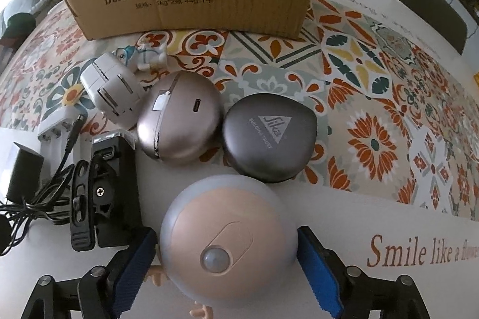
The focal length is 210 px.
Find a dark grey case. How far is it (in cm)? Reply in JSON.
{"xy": [268, 130], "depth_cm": 10.5}
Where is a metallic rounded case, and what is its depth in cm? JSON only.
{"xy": [181, 115], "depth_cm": 10.7}
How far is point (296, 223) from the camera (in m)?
0.119
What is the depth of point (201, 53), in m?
0.156
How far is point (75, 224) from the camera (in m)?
0.074
